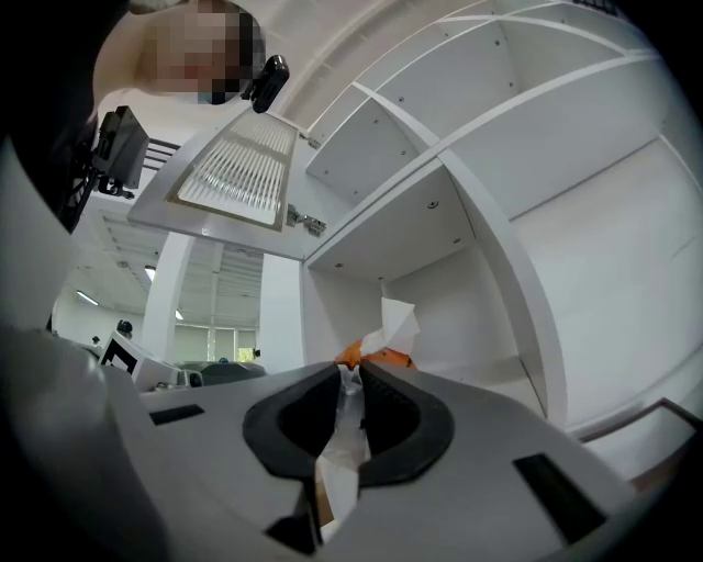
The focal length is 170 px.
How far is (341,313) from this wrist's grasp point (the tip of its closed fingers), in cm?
20.7

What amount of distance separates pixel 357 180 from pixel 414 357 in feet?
1.790

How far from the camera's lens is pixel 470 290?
0.980ft

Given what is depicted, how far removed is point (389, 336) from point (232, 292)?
12.061 feet

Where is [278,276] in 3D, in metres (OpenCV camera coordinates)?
(-0.562, -0.029, 1.171)

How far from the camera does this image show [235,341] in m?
4.254

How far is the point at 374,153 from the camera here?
1.352ft

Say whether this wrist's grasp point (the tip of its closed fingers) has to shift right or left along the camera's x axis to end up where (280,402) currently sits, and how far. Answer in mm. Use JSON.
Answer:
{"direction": "left", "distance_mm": 23}

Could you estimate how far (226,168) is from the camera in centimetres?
25.6

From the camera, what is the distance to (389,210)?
0.645 ft

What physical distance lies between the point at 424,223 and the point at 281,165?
0.398 meters

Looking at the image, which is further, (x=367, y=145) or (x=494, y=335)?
(x=367, y=145)

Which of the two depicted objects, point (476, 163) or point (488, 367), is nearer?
point (476, 163)

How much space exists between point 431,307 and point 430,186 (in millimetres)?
272

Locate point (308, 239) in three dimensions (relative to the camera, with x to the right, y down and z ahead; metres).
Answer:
(-0.096, -0.084, 0.335)

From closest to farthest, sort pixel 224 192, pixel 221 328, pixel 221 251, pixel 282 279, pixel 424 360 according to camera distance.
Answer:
pixel 224 192
pixel 424 360
pixel 282 279
pixel 221 251
pixel 221 328

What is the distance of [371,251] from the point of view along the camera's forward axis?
11.08 inches

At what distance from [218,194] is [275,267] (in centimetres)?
112.7

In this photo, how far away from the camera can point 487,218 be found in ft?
0.343

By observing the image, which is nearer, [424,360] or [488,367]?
[488,367]

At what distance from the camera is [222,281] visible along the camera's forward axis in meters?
2.478

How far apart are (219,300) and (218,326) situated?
175.5cm

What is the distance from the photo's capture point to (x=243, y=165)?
28.9 cm

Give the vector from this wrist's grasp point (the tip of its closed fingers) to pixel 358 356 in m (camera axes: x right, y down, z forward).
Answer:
(0.010, 0.000, 0.003)

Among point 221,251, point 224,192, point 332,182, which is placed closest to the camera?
point 224,192

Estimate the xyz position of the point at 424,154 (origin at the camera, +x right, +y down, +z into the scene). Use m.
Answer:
(0.080, -0.142, 0.153)

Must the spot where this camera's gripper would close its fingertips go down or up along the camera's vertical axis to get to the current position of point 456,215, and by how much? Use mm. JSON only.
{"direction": "up", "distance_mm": 148}
